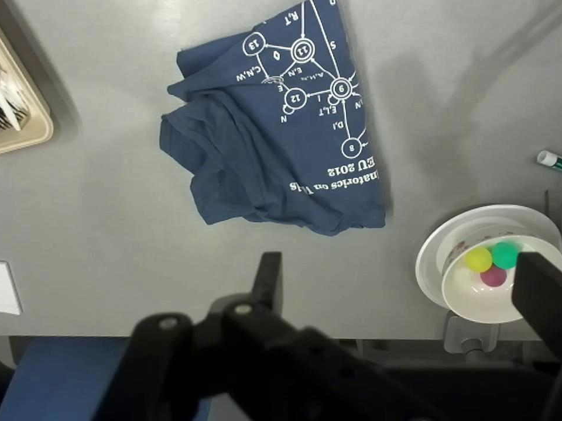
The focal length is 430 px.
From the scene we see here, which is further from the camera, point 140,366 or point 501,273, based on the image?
point 501,273

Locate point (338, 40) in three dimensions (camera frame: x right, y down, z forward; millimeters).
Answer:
(66, -195, 489)

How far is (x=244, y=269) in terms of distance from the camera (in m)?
0.743

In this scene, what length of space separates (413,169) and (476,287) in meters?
0.229

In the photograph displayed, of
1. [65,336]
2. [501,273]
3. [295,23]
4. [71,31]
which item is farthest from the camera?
[65,336]

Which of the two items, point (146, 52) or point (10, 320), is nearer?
point (146, 52)

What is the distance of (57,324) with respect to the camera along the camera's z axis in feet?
2.834

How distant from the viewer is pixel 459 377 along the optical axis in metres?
0.090

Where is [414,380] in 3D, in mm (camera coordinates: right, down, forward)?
(28, 36, 89)

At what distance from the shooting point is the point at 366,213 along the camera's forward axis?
60.8cm

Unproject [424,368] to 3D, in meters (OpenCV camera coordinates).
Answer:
(0.032, 0.036, 0.094)

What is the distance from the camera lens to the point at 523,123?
553mm

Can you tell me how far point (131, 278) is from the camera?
2.557 feet

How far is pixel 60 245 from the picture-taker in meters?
0.751

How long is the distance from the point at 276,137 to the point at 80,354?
720 millimetres

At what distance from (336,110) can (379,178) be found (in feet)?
0.375

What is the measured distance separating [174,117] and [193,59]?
80 mm

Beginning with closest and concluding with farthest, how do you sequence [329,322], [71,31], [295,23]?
[295,23]
[71,31]
[329,322]

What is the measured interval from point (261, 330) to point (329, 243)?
1.940ft

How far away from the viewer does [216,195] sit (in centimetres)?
64.2

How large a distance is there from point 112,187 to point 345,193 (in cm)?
35.6

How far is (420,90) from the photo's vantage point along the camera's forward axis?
0.543 m

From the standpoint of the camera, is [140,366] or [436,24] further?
[436,24]
